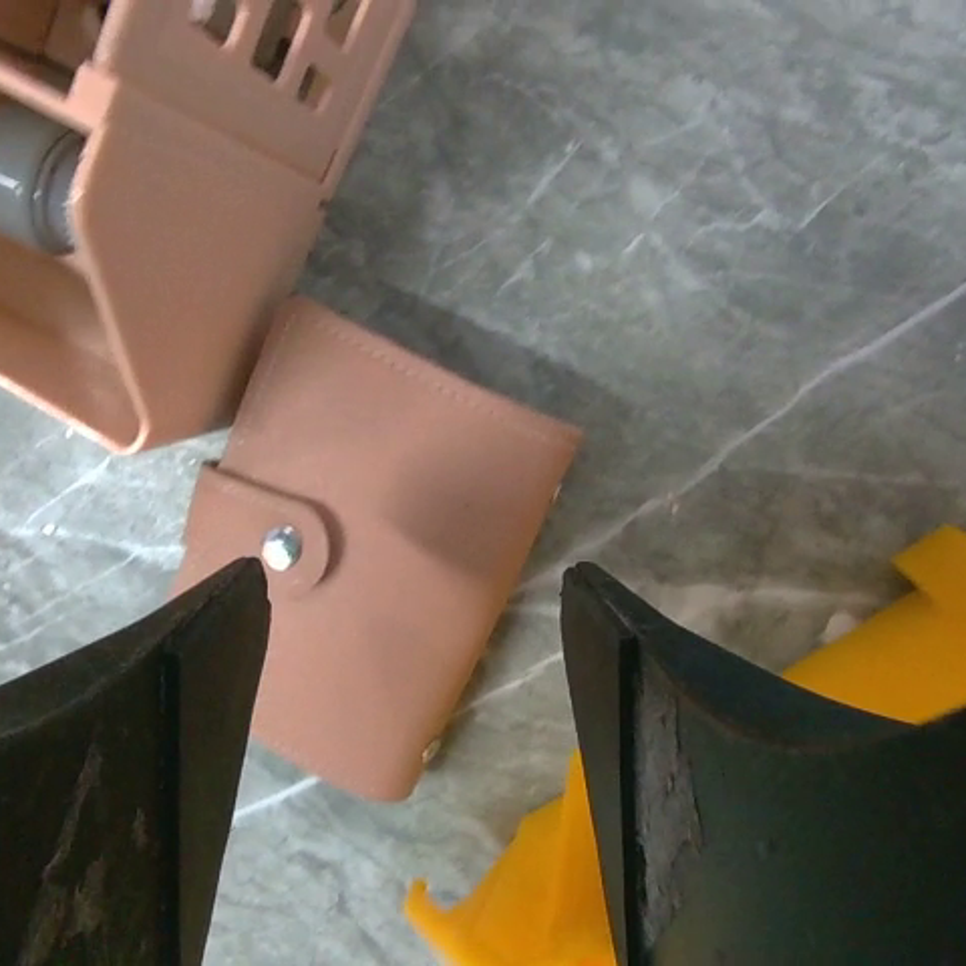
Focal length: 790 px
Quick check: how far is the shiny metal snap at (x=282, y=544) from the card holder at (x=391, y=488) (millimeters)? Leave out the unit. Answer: 28
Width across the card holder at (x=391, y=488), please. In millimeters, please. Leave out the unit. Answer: 78
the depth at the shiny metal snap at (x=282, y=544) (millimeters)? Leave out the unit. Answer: 181
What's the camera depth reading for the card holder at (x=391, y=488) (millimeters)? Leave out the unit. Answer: 179
